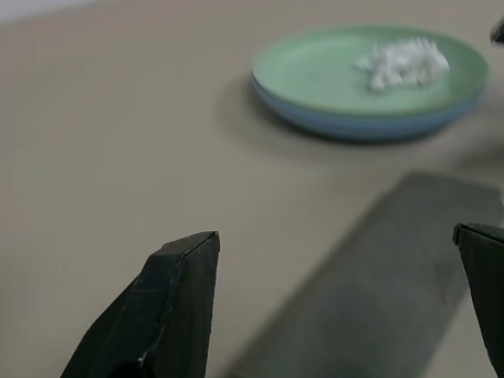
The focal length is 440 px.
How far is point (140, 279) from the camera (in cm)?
7.3
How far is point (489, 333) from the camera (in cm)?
8.9
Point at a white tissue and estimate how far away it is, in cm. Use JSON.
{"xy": [408, 62], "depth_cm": 38.4}
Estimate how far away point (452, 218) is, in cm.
23.7
